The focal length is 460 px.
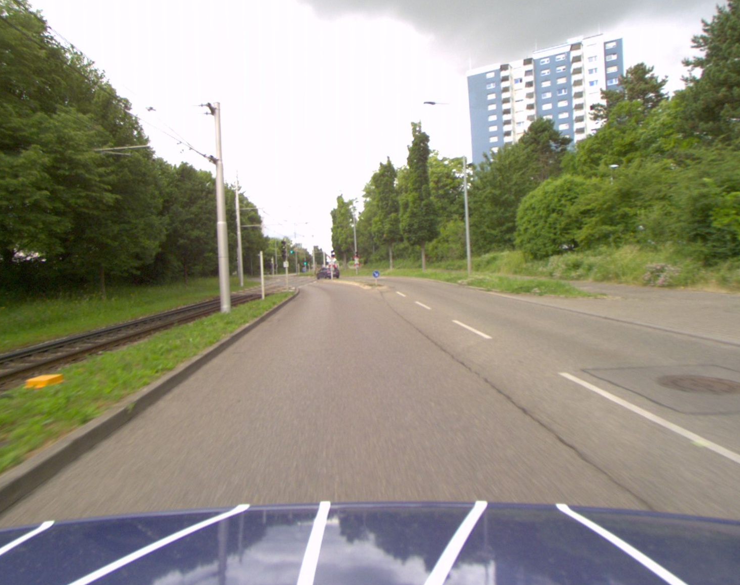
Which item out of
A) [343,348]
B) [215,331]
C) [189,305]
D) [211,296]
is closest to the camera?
[343,348]

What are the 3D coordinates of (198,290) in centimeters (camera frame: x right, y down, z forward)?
(-1255, -13, 3223)

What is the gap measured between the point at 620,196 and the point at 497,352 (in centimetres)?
1996

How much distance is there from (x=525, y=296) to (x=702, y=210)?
6.20m

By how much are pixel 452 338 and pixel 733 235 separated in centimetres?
1156

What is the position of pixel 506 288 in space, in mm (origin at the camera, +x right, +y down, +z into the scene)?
(5538, -179, 19905)

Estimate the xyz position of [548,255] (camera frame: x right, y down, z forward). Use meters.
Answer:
(10.78, -2.32, 29.74)

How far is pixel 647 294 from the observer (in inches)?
648

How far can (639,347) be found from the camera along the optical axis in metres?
8.67

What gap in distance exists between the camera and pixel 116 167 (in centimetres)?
2238

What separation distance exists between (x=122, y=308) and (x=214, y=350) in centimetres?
1493

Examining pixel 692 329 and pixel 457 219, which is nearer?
pixel 692 329

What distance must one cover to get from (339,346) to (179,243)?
30030 millimetres

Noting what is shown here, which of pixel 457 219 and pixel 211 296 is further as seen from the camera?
pixel 457 219

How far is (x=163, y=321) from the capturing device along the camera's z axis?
17.0 meters

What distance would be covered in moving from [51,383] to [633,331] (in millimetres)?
10959

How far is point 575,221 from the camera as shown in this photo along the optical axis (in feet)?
90.7

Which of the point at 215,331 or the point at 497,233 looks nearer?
the point at 215,331

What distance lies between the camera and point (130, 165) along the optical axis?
22574 mm

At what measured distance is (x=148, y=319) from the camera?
59.2ft

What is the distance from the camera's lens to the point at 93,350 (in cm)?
1024

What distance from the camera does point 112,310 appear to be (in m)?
20.1

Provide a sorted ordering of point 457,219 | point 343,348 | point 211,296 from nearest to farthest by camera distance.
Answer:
point 343,348 → point 211,296 → point 457,219
